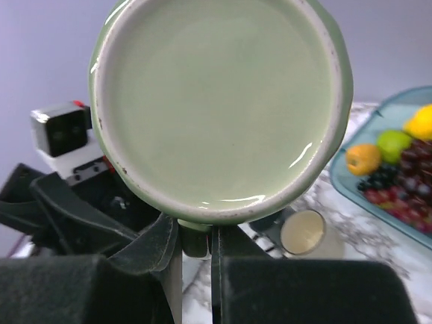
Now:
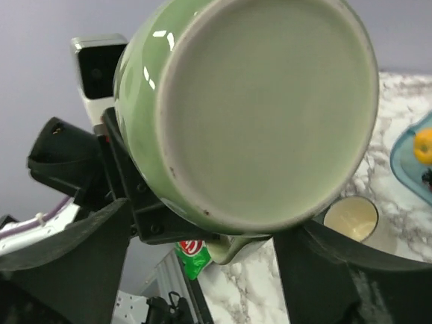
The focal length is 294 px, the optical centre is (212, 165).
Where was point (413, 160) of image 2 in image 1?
[348, 173]
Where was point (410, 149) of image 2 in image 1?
[344, 165]
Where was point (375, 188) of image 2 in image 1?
[322, 201]
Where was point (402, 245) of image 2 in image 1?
[349, 248]
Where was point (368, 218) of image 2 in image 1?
[318, 228]
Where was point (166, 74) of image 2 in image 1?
moved
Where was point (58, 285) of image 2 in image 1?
on the gripper
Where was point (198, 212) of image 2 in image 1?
moved
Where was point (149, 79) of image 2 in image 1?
moved
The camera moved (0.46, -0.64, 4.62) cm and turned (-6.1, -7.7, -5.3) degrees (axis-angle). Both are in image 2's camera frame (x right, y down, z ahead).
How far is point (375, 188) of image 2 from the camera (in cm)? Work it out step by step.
Same point in image 1: (322, 201)
Lens distortion: small
Corrected for the turn = (322, 201) rotated by (6.1, 7.7, 5.3) degrees = (366, 183)
Parallax in x = 366 - 375 = -9 px, too small to triangulate
Depth by eye ≈ 55.5 cm
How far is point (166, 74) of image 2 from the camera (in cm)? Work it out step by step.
Same point in image 1: it moved, so can't triangulate
Depth by eye ≈ 7.3 cm
